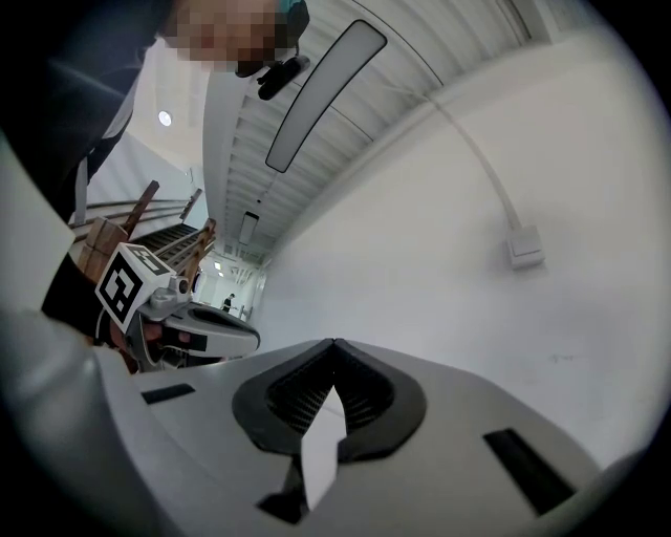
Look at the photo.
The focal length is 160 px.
Q: Estimate the true distance between the spot at pixel [257, 200] and the spot at pixel [358, 142]. Report lengths in m. Digits only.
A: 1.60
Q: Estimate the camera's range to the spot at pixel [360, 177]. Report lengths in m. Digits only.
A: 1.08
Q: How far from the camera would you say the spot at pixel [295, 306] is? Report lengths in m. Digits only.
A: 1.26
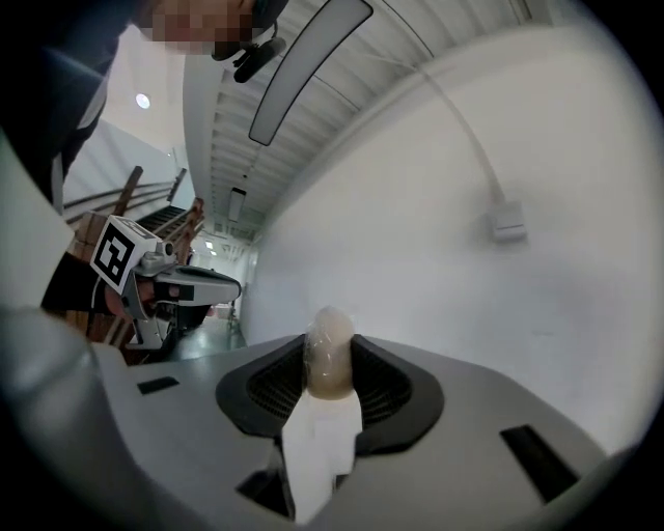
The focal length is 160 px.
Q: Estimate the true distance between the spot at pixel [443, 244] and the spot at pixel [226, 228]. Report lengths in m. Digits only.
A: 4.42
Q: Estimate the camera's range to the spot at pixel [279, 218]. Report lengths in m. Digits only.
A: 1.98
Q: How far from the camera would you say the spot at pixel [358, 161] is? Report lengths in m. Digits only.
A: 0.83
